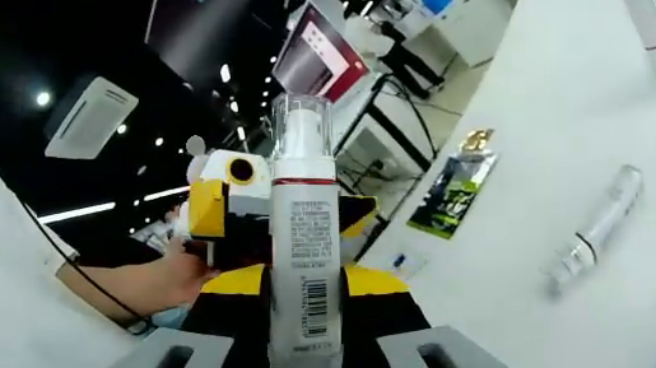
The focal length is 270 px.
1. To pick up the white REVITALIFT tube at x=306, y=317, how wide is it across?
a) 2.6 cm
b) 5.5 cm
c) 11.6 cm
a)
